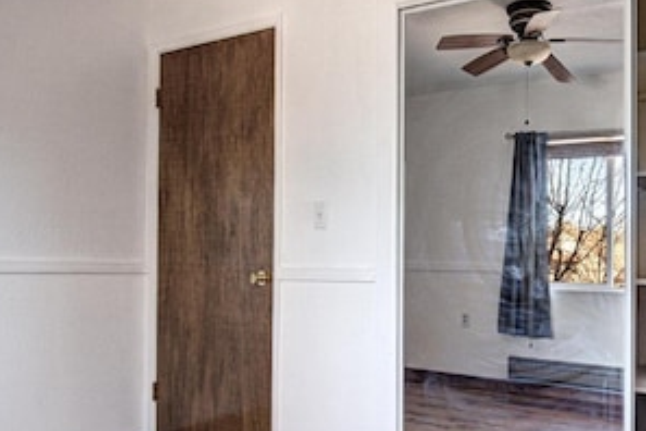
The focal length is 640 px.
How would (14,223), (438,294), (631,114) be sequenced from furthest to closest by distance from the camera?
(14,223), (438,294), (631,114)

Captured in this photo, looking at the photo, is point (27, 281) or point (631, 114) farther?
point (27, 281)

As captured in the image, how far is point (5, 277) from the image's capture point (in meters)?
2.97

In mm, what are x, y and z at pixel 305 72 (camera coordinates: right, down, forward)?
(-59, -621, 2914)

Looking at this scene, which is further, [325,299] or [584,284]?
[325,299]

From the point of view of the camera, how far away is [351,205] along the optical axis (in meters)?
2.71

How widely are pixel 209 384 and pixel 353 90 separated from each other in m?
1.57

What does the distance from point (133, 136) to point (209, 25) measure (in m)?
0.70

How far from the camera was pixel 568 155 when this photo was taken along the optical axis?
219 cm

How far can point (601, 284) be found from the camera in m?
2.08

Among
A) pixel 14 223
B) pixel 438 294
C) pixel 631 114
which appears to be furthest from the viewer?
pixel 14 223

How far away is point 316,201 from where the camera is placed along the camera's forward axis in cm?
283

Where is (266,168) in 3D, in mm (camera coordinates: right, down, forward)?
(-241, -207, 3026)

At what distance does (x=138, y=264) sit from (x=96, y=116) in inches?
29.9

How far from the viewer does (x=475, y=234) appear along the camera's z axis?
2.41m

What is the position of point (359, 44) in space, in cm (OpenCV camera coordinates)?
(17, -71, 274)

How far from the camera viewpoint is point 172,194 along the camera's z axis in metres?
3.44

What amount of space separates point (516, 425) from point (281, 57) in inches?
74.4

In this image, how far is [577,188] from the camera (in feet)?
7.06

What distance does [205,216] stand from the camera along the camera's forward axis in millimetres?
3272

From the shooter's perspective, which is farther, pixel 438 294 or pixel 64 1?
pixel 64 1

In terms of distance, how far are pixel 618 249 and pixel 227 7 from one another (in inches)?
85.8

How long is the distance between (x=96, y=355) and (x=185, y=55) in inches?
61.3
